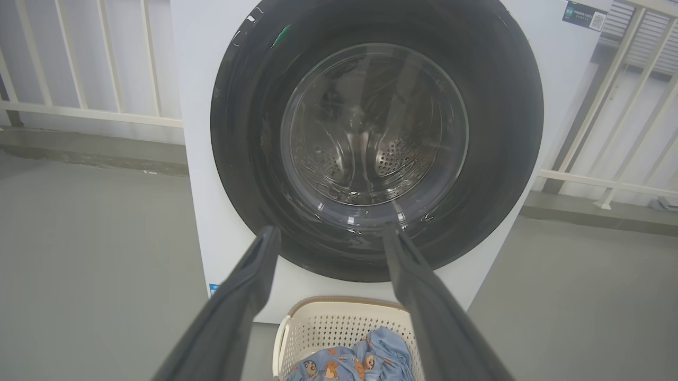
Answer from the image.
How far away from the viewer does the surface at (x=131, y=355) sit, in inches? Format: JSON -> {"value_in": 19.9}
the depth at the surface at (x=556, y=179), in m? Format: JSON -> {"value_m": 1.236}
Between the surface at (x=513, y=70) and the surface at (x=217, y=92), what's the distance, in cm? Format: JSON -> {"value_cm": 38.0}
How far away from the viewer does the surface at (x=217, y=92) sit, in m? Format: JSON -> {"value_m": 0.346}
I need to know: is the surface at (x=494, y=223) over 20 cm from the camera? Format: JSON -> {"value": true}
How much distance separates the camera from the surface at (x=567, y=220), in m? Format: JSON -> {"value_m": 1.232}
